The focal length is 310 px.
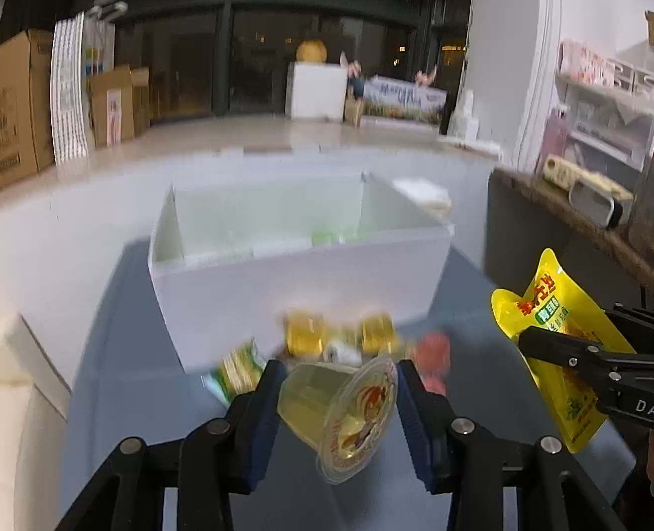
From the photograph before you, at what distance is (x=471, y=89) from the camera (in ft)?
2.52

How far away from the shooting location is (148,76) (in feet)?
2.40

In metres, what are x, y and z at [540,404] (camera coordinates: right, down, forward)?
(0.234, 0.148, 0.249)

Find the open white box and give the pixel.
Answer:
[296, 262]

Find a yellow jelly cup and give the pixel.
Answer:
[337,409]

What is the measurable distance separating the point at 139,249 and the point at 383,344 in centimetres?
41.7

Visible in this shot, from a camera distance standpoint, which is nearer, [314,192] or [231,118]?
[314,192]

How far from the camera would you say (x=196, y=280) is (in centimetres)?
21.8

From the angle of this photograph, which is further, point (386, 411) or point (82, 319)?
point (82, 319)

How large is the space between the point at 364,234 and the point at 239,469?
44.2 cm

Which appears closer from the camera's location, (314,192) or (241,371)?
(241,371)

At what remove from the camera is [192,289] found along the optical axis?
221 millimetres

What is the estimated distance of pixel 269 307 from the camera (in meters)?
0.26

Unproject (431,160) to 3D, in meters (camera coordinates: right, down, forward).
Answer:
(0.229, -0.236, 0.624)

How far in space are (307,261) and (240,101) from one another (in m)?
0.92

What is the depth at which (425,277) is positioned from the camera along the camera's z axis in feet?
1.04

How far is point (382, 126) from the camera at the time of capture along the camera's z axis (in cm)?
85.7

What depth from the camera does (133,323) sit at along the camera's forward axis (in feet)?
1.01

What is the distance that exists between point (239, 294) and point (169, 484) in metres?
0.19
